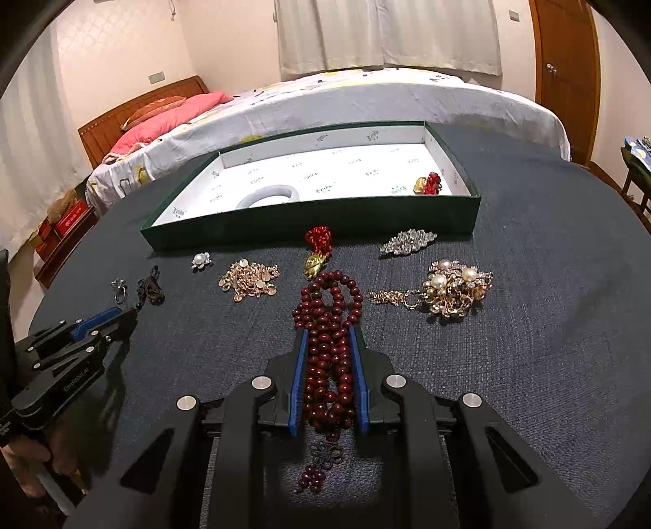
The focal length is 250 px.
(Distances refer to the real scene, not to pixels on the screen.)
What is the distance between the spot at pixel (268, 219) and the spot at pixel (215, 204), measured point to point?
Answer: approx. 5.5 in
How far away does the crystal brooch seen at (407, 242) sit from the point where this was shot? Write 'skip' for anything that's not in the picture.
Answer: approx. 6.6 in
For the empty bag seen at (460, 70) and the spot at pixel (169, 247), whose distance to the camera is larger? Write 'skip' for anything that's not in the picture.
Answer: skip
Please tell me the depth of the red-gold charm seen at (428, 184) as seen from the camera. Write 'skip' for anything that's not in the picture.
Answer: approx. 8.0 in
